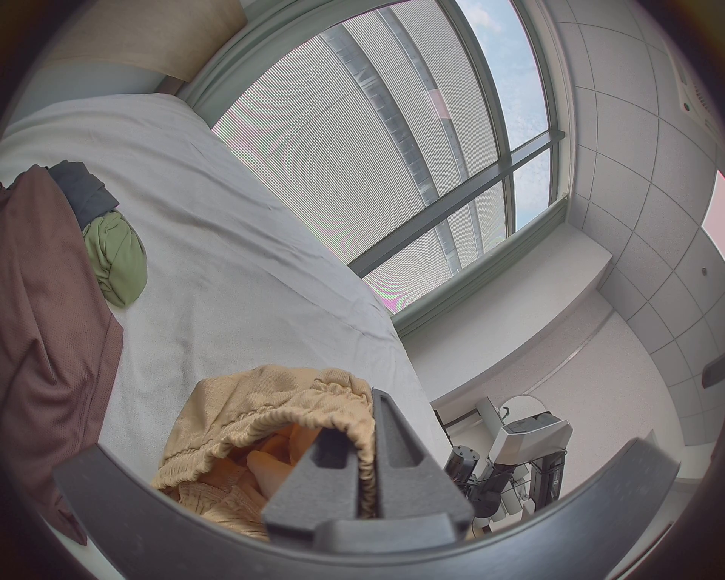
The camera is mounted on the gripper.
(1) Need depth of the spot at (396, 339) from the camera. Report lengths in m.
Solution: Roughly 1.36 meters from the viewpoint.
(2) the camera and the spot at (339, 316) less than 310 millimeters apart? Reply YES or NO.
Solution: NO
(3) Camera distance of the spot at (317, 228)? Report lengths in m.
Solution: 1.30 meters or so.
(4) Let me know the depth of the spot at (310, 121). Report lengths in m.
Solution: It's about 0.84 meters away.
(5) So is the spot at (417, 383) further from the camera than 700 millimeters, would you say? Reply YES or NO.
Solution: YES
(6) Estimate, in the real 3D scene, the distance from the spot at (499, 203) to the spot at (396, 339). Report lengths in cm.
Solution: About 155 centimeters apart.
